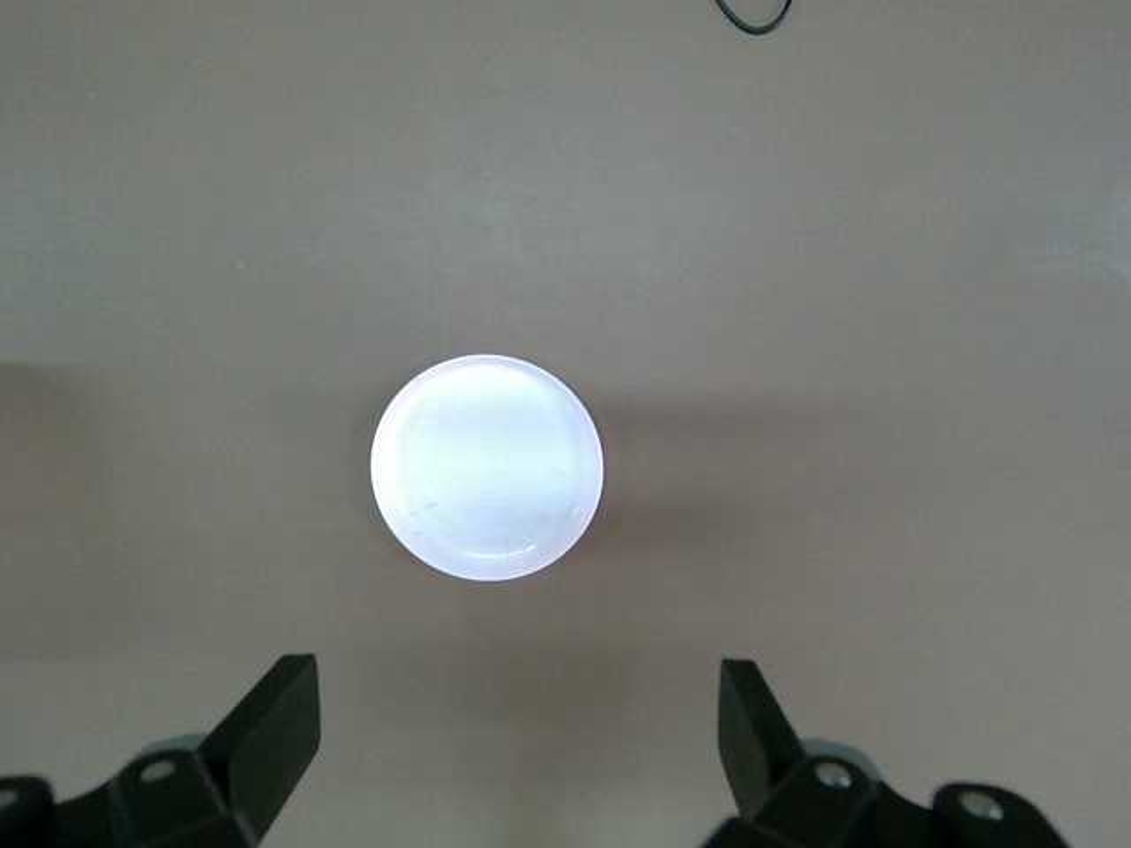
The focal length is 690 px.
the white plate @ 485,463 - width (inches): 7.3
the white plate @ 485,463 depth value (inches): 22.0
